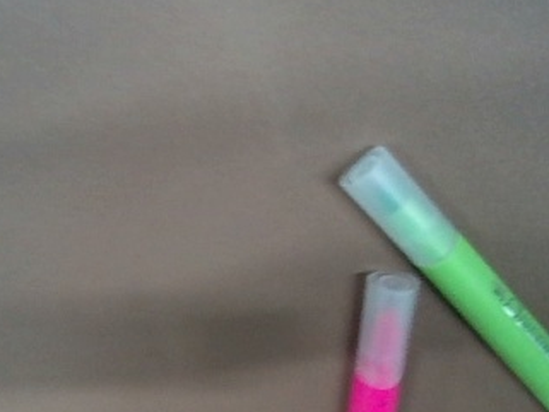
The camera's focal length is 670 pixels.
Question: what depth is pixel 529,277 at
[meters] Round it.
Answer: Roughly 0.22m.

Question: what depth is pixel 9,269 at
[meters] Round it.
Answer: Roughly 0.21m.

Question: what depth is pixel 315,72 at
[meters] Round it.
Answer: Roughly 0.19m.

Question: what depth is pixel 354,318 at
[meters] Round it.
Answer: Roughly 0.22m.

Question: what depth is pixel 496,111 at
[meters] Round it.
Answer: Roughly 0.20m.

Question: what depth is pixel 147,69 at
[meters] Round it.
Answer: Roughly 0.19m.

